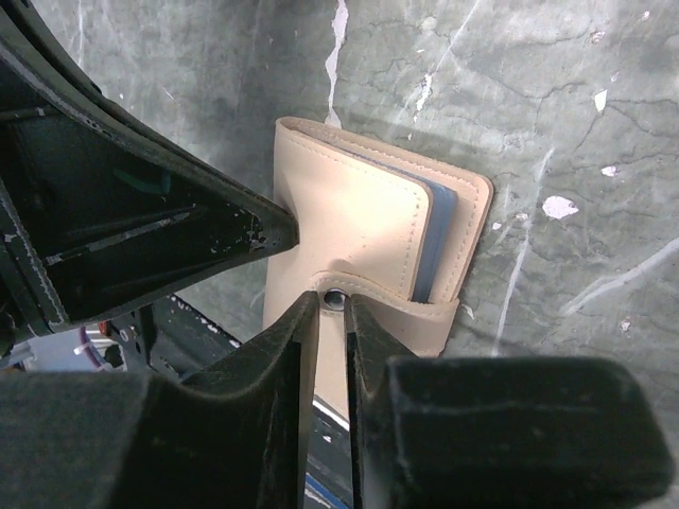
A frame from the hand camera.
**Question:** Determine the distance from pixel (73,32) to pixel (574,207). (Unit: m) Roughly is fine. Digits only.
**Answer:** 0.28

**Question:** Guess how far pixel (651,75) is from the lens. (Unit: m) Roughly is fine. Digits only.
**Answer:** 0.10

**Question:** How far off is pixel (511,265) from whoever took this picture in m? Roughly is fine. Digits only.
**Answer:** 0.13

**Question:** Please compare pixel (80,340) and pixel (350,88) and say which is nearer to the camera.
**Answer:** pixel (350,88)

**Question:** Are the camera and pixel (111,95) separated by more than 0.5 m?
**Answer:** no

